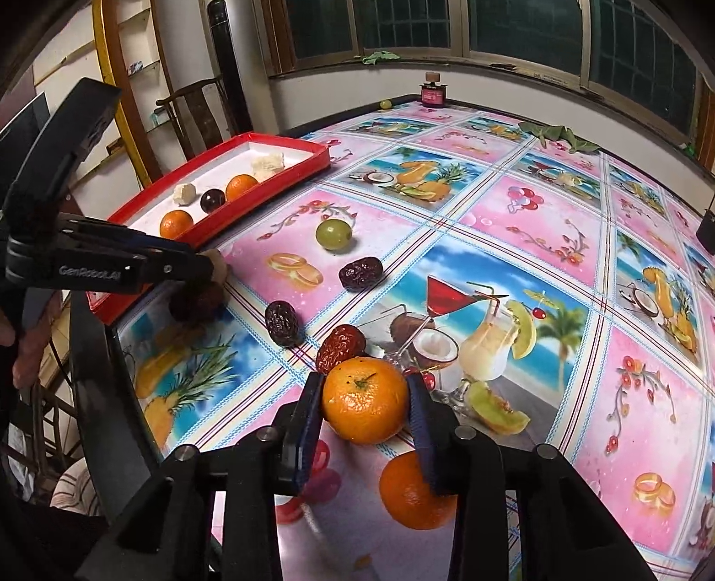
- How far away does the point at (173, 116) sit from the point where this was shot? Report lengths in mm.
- 1161 mm
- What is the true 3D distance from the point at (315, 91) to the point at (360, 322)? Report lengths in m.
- 1.954 m
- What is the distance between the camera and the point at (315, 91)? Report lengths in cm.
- 153.2 cm
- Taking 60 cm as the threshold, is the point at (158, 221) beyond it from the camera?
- No
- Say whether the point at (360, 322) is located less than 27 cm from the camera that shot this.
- Yes
